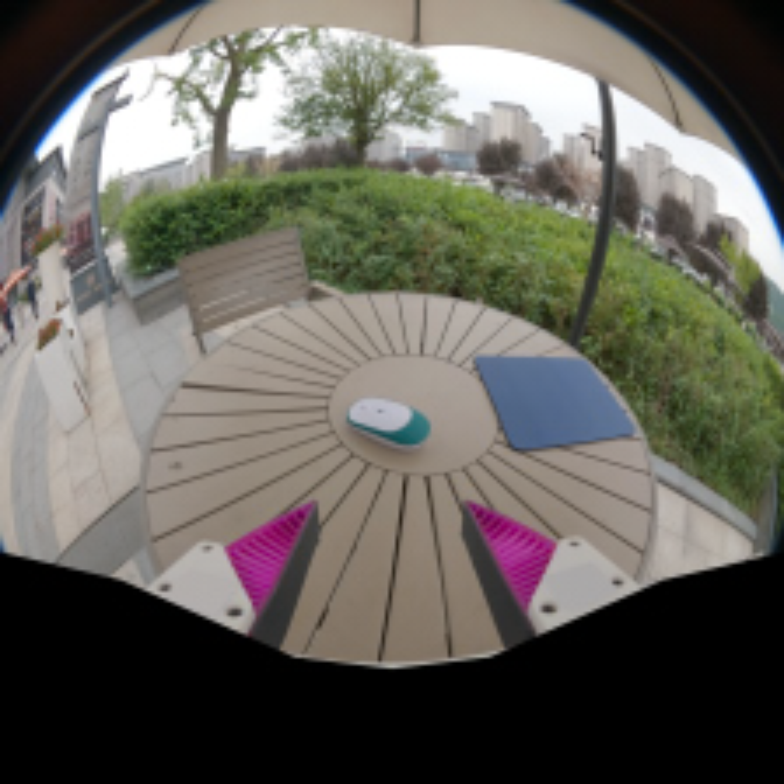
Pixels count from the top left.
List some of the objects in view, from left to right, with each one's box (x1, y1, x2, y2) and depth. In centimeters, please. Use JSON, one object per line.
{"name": "wooden chair", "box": [178, 228, 312, 354], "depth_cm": 90.0}
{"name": "white and teal mouse", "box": [346, 399, 430, 452], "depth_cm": 35.6}
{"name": "blue mouse pad", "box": [476, 357, 634, 452], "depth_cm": 42.9}
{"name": "black metal pole", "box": [570, 80, 616, 350], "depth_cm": 59.5}

